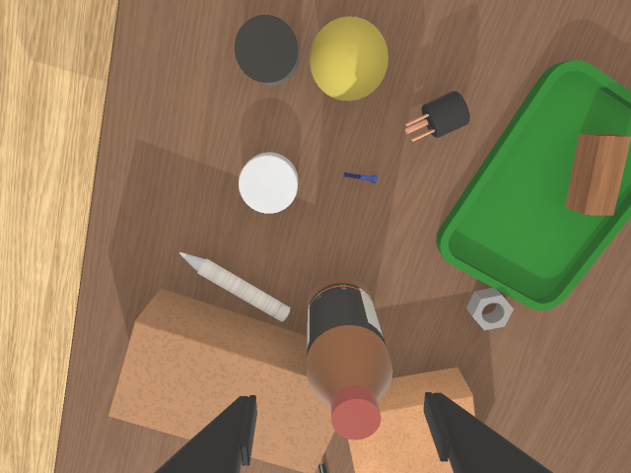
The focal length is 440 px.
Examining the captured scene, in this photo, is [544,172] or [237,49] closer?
[237,49]

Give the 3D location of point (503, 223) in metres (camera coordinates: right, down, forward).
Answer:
(0.164, -0.012, 0.382)

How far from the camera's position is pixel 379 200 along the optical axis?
0.378 m

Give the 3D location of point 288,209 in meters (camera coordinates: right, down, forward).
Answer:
(-0.024, -0.024, 0.379)

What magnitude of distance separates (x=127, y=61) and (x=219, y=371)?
25.5cm

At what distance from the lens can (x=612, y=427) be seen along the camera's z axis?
0.453 metres

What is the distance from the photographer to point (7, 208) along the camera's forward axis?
112.9 cm

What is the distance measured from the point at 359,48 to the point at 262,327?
0.248 metres

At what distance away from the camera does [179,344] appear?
34.6cm

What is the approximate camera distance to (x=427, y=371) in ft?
1.411

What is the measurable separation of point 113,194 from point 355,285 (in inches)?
8.75

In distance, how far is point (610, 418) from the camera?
450 millimetres

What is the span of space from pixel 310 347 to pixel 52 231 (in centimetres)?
108.1

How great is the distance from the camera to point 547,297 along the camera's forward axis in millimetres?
401

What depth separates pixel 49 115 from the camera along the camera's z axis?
1.061m

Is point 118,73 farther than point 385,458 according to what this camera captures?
No

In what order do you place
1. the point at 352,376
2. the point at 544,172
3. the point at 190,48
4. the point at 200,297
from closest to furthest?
the point at 352,376 < the point at 190,48 < the point at 544,172 < the point at 200,297
